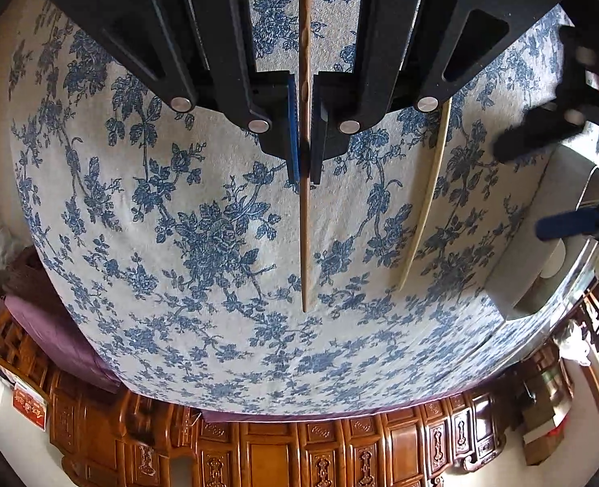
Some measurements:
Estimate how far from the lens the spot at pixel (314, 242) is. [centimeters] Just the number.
17.9
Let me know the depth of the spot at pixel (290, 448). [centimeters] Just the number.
83.4
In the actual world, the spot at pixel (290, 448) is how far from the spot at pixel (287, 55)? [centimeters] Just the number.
125.2
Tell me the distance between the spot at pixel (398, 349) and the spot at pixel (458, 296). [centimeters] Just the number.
11.1
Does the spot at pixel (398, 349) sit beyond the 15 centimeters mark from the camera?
yes
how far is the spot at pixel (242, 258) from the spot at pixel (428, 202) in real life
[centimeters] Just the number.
14.3
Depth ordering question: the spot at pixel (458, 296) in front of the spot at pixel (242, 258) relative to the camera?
no
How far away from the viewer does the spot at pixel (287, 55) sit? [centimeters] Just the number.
10.4
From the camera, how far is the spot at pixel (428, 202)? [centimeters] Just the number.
16.1
